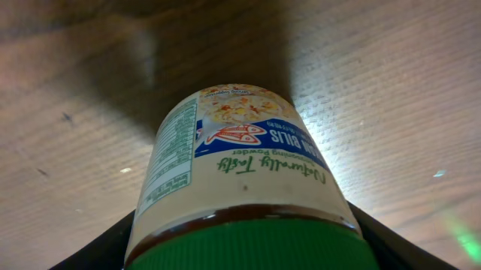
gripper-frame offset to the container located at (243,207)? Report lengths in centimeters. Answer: 0.2 cm right, then 3.3 cm up, then 2.8 cm back
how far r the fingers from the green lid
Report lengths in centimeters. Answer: Approximately 4.7 cm
